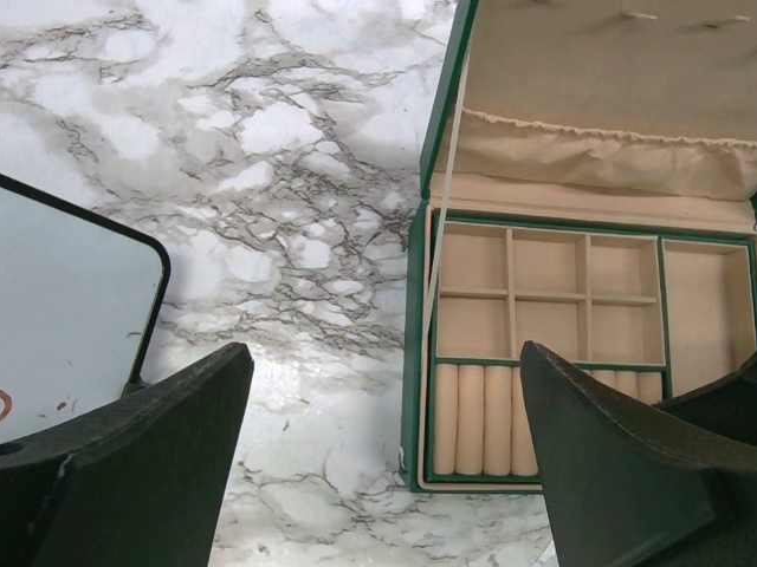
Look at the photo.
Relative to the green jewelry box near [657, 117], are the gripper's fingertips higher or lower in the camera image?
Lower.

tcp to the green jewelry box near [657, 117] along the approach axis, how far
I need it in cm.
Approximately 17.0 cm.

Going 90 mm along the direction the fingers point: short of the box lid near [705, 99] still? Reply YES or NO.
YES.

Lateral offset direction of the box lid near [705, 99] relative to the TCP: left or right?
Right.

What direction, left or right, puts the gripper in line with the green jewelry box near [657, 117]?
Right.

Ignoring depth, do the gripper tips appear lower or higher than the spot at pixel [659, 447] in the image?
Higher.

